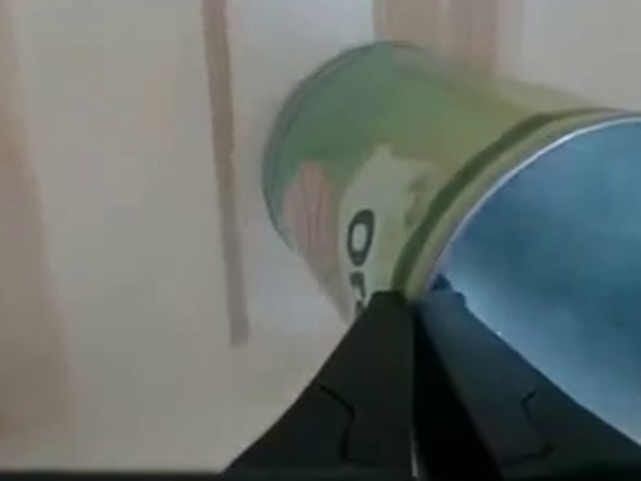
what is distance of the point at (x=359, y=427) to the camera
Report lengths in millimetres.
about 64 millimetres
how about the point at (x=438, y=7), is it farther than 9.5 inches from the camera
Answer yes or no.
no
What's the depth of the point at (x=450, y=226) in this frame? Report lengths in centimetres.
about 10.0 centimetres
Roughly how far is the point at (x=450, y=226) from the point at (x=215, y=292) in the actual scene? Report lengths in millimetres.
about 76 millimetres
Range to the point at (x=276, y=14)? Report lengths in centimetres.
about 14.7 centimetres
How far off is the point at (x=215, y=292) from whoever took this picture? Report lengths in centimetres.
about 16.3 centimetres
